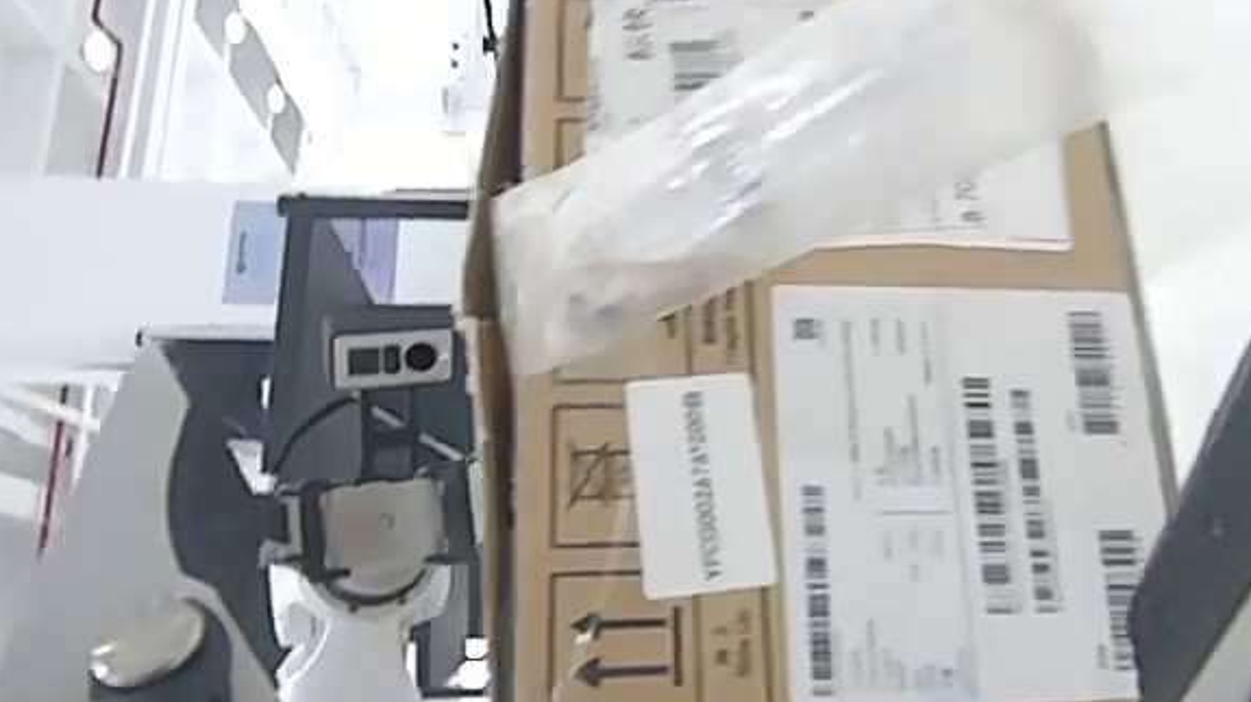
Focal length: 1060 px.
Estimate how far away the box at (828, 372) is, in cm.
26.8
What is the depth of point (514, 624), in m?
0.236
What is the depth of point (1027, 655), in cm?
24.6
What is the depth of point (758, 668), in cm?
23.6
